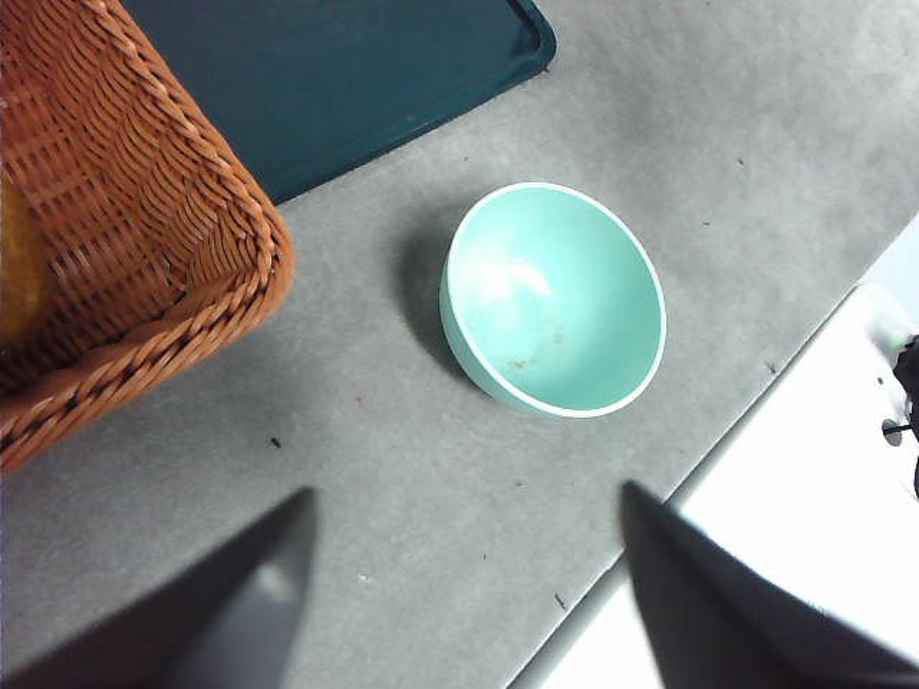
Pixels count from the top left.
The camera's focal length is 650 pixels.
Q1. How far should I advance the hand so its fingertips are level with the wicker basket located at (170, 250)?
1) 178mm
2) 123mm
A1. 1)

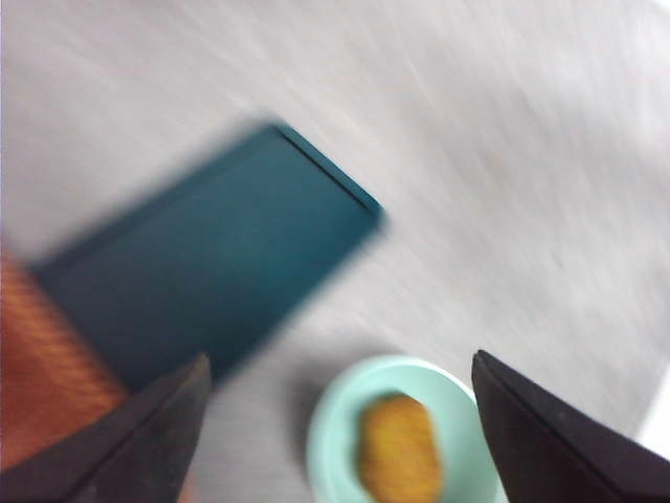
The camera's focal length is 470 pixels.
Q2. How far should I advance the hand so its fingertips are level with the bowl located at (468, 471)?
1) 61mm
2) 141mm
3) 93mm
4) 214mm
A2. 2)

